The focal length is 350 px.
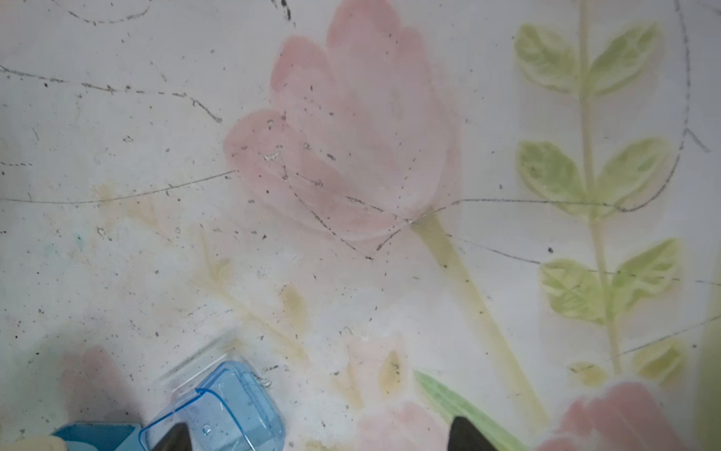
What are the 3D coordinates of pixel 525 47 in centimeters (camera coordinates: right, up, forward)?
(6.8, 6.9, 16.1)

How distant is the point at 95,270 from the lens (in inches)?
7.10

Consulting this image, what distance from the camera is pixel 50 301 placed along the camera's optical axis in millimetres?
184

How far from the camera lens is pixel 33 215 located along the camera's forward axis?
180 mm

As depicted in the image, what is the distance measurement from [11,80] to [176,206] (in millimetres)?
117

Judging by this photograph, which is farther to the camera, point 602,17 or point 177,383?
point 177,383

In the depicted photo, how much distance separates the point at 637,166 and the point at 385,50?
11.5 cm

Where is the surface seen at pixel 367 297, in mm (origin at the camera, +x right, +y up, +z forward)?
(2, -34, 174)

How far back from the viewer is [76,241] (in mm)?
180

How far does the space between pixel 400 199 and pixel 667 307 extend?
12.1 centimetres

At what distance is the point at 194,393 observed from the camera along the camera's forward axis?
7.23 inches

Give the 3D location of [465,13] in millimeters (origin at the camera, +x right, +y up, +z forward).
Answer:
(43, 84, 161)

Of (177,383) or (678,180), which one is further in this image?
(177,383)

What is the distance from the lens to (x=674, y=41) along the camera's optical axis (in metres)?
0.16

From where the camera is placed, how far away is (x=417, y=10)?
0.16m

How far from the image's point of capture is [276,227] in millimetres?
173

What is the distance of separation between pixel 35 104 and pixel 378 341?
0.22 metres

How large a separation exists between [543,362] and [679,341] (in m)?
0.05

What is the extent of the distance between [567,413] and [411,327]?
0.08 m

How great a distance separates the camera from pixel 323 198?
17.0cm
